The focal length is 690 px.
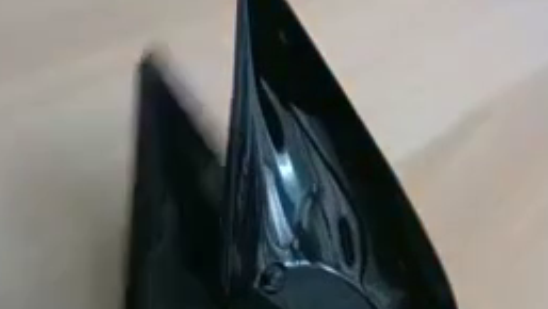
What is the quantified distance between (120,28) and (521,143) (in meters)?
0.13

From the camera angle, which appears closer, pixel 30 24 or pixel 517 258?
pixel 30 24

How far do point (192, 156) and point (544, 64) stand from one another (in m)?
0.15

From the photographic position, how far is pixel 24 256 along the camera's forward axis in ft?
0.40

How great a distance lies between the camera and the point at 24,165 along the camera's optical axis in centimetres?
12.5

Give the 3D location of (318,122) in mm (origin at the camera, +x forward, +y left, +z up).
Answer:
(113, -7, 5)

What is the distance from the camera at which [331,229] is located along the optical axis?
0.11 meters

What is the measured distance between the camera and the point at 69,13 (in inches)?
5.37

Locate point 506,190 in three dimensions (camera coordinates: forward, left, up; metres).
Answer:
(0.208, -0.064, -0.011)

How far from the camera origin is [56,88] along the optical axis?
132mm

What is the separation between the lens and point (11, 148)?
4.90 inches

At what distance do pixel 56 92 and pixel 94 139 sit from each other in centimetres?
1.2

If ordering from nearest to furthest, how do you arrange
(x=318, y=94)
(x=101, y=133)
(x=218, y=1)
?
(x=318, y=94)
(x=101, y=133)
(x=218, y=1)

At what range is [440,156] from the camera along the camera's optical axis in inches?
7.63

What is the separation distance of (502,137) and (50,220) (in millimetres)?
137

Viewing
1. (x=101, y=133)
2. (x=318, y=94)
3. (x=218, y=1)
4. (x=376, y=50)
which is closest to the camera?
(x=318, y=94)

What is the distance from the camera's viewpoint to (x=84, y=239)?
130 mm

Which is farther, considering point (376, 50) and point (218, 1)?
point (376, 50)

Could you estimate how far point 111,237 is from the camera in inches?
5.24

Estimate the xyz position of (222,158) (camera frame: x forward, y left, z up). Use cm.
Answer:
(11.4, 0.9, -0.1)

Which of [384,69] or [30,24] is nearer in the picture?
[30,24]

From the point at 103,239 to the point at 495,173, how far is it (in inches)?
4.74
